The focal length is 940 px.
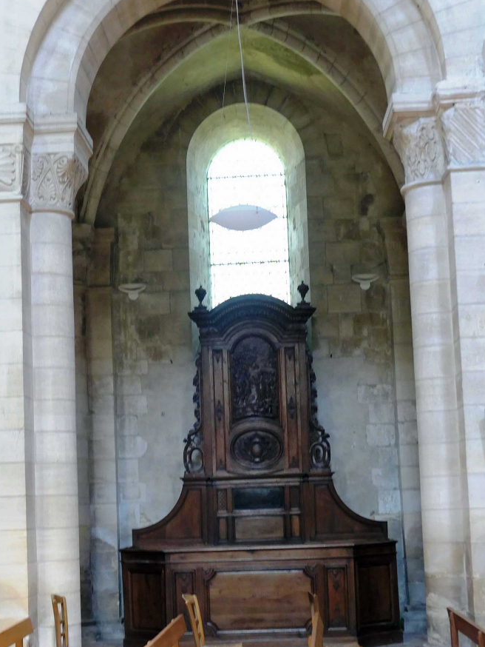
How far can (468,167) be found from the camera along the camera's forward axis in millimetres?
7894

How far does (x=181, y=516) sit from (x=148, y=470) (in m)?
1.18

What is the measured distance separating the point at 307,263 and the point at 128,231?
2566mm

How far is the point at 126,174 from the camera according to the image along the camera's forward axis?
527 inches

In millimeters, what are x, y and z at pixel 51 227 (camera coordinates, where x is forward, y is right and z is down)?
(8380, -1708, -855)

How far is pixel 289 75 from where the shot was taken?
516 inches

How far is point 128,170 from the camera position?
527 inches

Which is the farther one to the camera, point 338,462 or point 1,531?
point 338,462

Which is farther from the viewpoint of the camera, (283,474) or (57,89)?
(283,474)

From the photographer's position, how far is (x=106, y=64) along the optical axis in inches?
459

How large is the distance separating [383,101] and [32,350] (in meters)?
5.83

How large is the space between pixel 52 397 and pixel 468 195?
156 inches

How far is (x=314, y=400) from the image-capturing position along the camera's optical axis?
11962mm

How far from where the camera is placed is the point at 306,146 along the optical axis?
1330 cm

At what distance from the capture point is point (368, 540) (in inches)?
435

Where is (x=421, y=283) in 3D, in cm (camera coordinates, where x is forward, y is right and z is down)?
(818, 156, -34)

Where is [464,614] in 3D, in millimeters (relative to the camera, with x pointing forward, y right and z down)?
(7437, 1767, 2314)

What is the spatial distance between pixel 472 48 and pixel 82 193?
6109 mm

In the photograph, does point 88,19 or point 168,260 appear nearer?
point 88,19

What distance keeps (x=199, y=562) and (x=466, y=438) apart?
13.9 ft

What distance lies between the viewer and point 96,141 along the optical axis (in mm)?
12142
